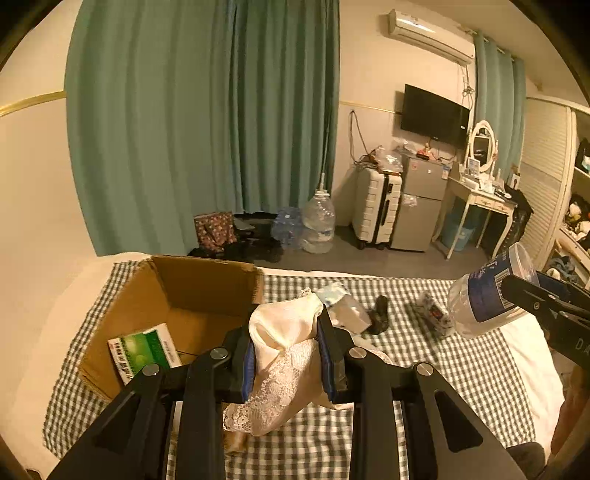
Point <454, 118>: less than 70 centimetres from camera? Nope
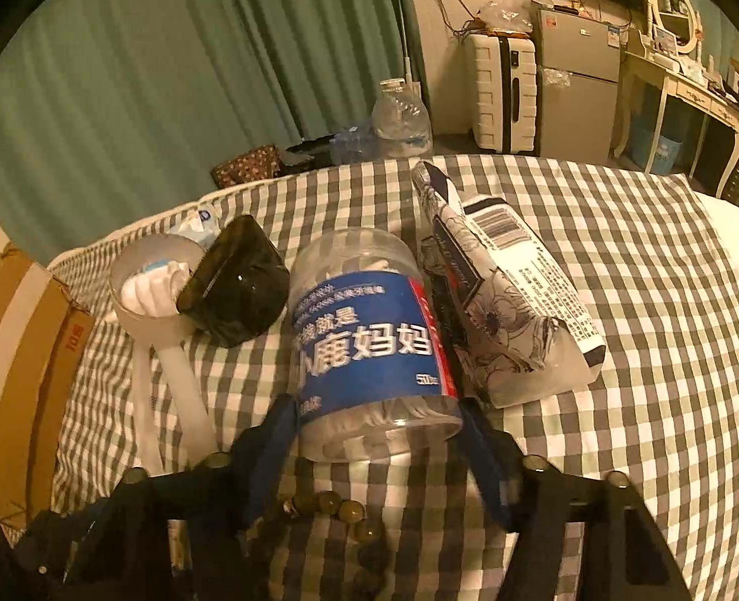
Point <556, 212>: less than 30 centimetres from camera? Yep
